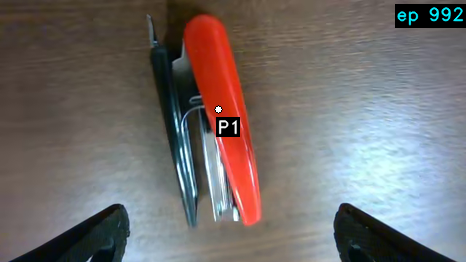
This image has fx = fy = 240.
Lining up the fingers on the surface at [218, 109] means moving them 0.2 inches left and 1.5 inches up.
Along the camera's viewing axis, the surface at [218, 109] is 3.7 inches out.
